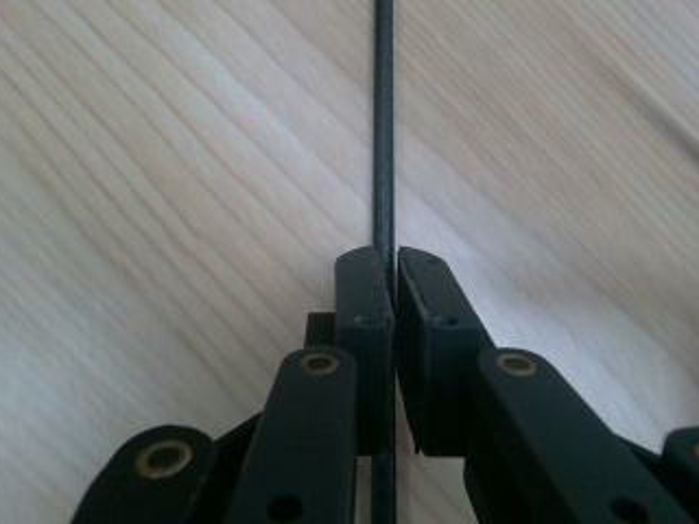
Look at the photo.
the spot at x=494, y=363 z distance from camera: 0.069 meters
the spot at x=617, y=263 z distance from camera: 0.115 meters
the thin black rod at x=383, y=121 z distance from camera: 0.120 meters
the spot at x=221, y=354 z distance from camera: 0.110 meters
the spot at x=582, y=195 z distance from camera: 0.118 meters
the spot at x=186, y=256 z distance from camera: 0.114 meters
